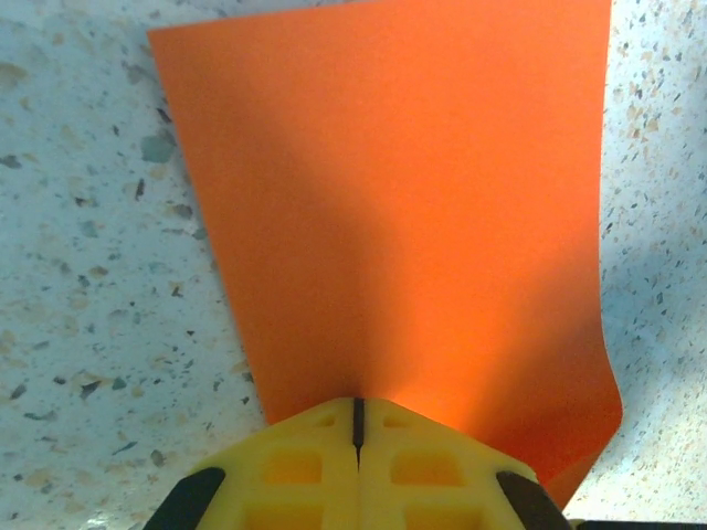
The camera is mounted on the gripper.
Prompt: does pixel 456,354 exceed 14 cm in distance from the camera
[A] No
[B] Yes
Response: A

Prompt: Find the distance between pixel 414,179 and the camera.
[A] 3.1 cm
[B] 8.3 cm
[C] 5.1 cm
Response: B

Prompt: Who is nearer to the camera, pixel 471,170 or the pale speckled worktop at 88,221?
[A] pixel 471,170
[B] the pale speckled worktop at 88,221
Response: B

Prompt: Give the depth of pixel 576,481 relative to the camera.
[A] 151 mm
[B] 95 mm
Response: A

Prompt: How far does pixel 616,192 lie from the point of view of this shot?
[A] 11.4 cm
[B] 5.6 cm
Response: A

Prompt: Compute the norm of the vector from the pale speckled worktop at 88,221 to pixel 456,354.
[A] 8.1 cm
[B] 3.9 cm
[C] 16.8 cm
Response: A

